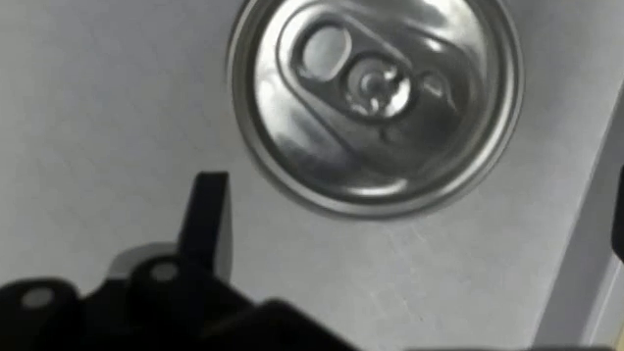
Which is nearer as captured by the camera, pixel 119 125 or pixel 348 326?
pixel 119 125

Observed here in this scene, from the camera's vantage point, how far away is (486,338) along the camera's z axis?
0.859ft

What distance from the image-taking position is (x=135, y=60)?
0.234 meters

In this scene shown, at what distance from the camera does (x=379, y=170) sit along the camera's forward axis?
0.143 meters

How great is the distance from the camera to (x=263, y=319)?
0.096 meters

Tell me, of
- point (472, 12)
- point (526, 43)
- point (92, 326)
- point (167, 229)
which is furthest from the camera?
point (167, 229)

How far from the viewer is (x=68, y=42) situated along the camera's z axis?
23.3 cm

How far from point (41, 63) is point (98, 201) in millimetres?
51

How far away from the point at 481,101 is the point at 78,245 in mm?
169

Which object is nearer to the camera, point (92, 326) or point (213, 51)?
point (92, 326)

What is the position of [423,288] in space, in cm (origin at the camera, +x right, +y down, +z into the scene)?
(3.9, 3.9, 25.6)

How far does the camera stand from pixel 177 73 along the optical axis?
23.5 cm

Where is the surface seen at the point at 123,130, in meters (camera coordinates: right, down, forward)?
(-0.064, -0.015, 0.241)

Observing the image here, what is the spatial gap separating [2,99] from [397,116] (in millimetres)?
158

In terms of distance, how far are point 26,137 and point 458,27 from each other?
16.7 cm

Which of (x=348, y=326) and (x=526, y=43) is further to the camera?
(x=348, y=326)

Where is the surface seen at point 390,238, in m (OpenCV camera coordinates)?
(0.027, 0.021, 0.251)

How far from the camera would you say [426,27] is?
134 mm

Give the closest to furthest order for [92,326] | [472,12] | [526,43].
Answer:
[92,326], [472,12], [526,43]

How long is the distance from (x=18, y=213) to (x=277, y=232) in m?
0.092

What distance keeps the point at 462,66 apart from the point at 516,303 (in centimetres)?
14.4

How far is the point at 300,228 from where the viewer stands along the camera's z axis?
25.1 centimetres

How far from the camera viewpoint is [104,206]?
0.250 meters
